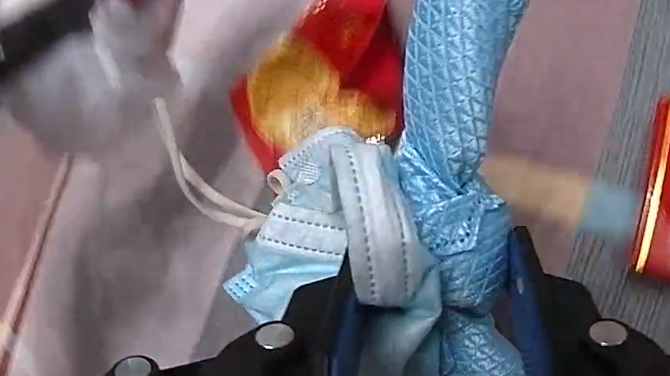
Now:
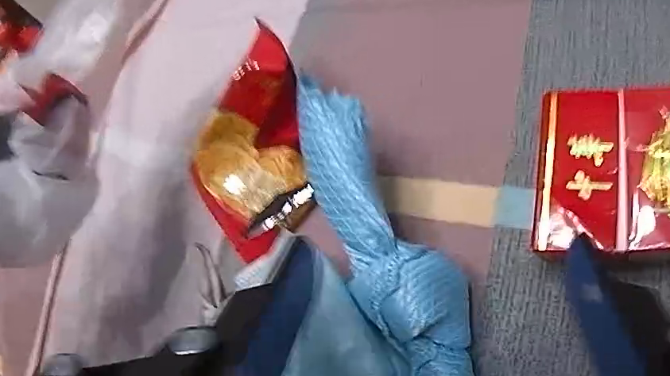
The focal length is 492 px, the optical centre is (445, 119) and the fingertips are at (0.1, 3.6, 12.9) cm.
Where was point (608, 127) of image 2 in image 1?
out of view
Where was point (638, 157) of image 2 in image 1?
out of view
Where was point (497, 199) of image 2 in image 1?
[587, 193]
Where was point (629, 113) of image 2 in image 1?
out of view
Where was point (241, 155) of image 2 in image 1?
[303, 91]
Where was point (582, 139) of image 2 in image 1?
out of view
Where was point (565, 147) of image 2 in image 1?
out of view
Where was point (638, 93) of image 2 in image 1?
out of view
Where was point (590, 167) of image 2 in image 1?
out of view
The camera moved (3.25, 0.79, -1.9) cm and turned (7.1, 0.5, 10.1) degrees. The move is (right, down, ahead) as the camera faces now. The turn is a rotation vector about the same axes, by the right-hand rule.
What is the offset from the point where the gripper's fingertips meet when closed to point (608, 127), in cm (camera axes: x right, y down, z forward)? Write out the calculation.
Match in image 1: out of view, so can't triangulate
Estimated depth ≈ 15.0 cm
Right of the camera ≈ 5.2 cm
Down from the camera ≈ 0.3 cm
Offset = (right, down, depth) - fingertips = (5.2, 0.3, 15.0) - (0.1, 3.6, 12.9) = (5.1, -3.3, 2.1) cm
Would closing now pinch that exact spot? no
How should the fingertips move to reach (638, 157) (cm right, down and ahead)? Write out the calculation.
Match in image 1: out of view, so can't triangulate
Estimated depth ≈ 14.3 cm
Right of the camera ≈ 5.9 cm
Down from the camera ≈ 1.2 cm
Offset = (right, down, depth) - fingertips = (5.9, 1.2, 14.3) - (0.1, 3.6, 12.9) = (5.8, -2.4, 1.4) cm
Would closing now pinch that exact spot? no
